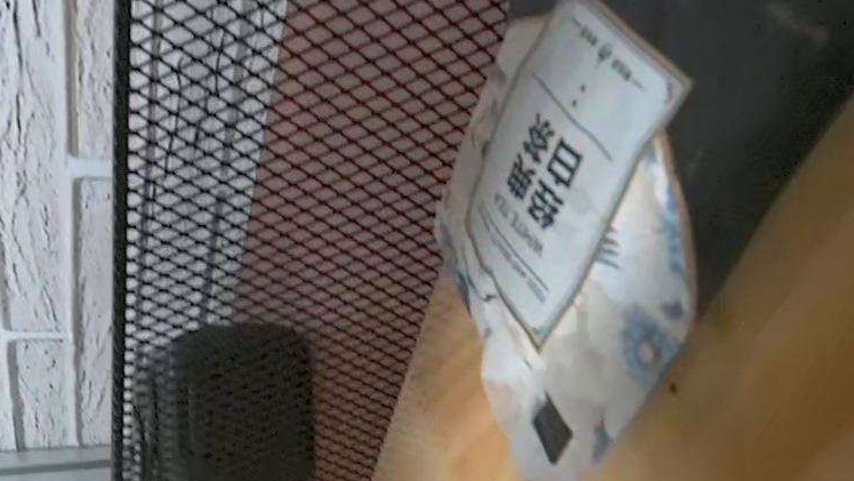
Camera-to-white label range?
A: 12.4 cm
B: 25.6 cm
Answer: A
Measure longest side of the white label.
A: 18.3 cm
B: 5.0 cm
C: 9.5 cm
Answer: B
